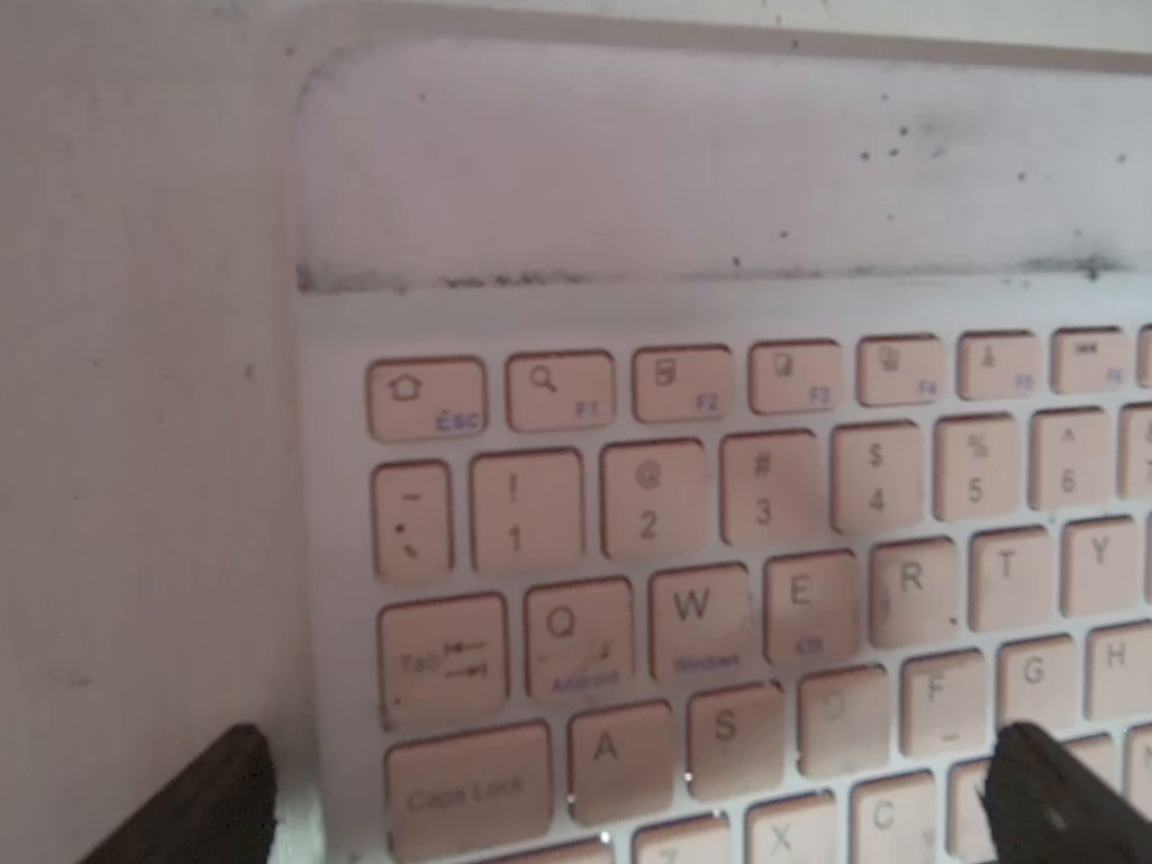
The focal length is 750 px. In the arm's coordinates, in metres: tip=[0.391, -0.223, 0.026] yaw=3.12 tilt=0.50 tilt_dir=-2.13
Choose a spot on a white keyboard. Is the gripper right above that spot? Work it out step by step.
White keyboard: at (727, 542)
Where the gripper would land: (605, 717)
Gap right in the image ≈ 0.019 m
Gap up in the image ≈ 0.022 m
Image right, in the arm's axes = (cos(yaw), sin(yaw)) = (cos(3.12), sin(3.12)) = (-1.000, 0.022)
Image up, in the arm's axes = (-sin(yaw), cos(yaw)) = (-0.022, -1.000)
Move = gap right · image right + gap up · image up = 0.019 · (-1.000, 0.022) + 0.022 · (-0.022, -1.000) = (-0.019, -0.022) m
Target = tip + move = (0.391, -0.223) + (-0.019, -0.022) = (0.372, -0.245) m
Distance to move = √((-0.019)² + (-0.022)²) = 0.029 m
Lined up (within 0.02 m)? 0.029 ≥ 0.02, so no
